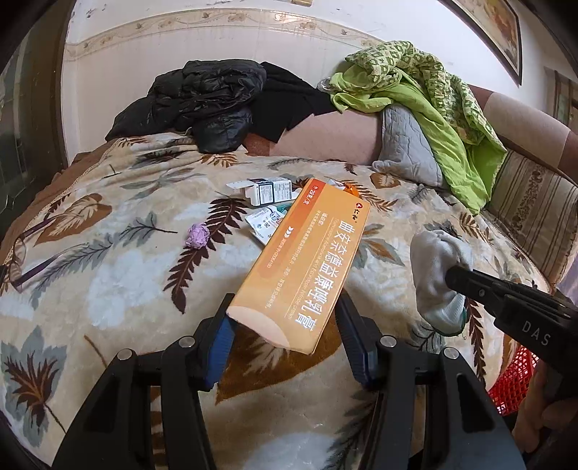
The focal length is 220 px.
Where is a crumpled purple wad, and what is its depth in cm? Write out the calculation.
Position in the image: (197, 235)
Edges: (195, 249), (202, 222)
Apparent size = √((202 − 195)² + (249 − 222)²) = 28 px
Real size ≈ 3.3 cm
Distance from the camera = focal length × real size ÷ apparent size = 220 × 3.3 ÷ 28 = 25.9 cm
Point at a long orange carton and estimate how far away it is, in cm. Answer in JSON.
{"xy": [307, 267], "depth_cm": 11.3}
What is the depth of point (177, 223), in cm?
28.2
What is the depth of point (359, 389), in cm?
14.7
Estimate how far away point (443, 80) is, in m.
0.541
